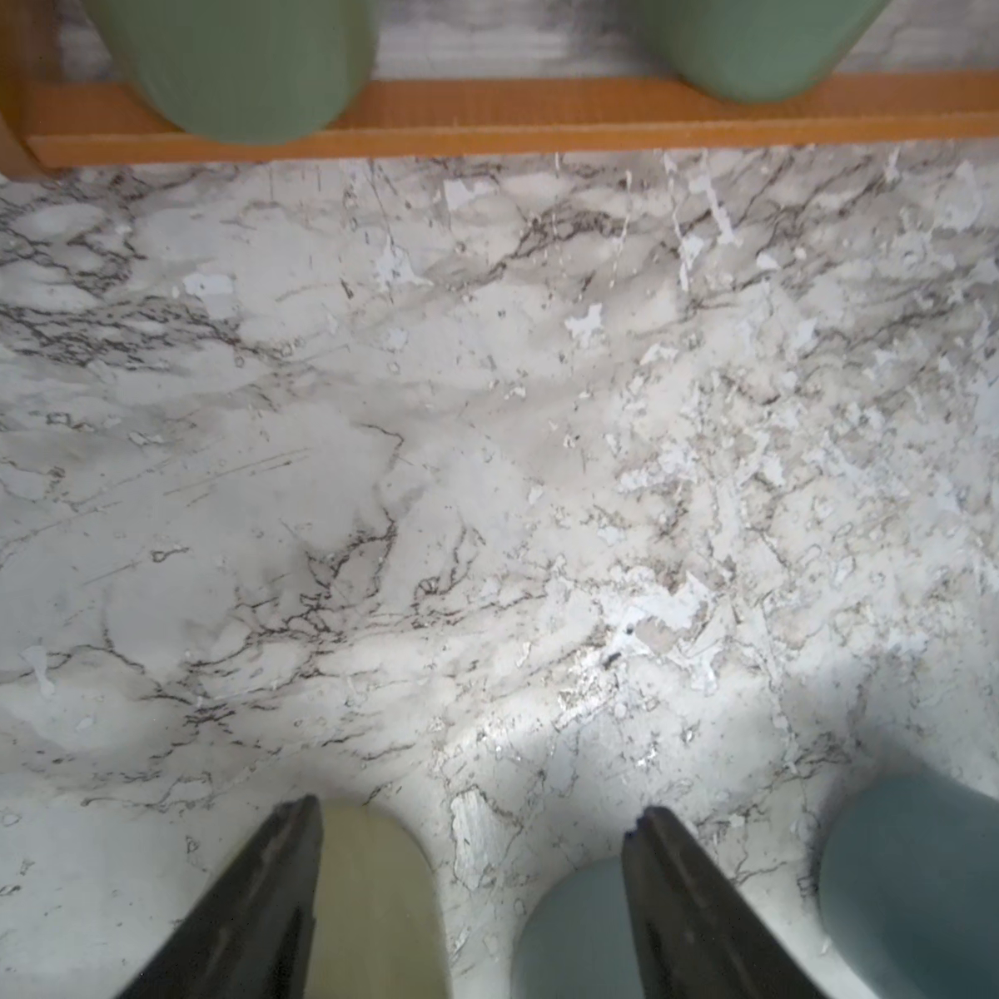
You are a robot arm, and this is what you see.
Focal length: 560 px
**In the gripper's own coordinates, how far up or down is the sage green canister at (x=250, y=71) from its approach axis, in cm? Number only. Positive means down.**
-11.4

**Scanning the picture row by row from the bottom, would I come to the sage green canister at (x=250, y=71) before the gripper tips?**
no

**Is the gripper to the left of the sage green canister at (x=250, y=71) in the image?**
no

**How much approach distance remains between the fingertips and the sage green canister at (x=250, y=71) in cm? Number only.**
9.8

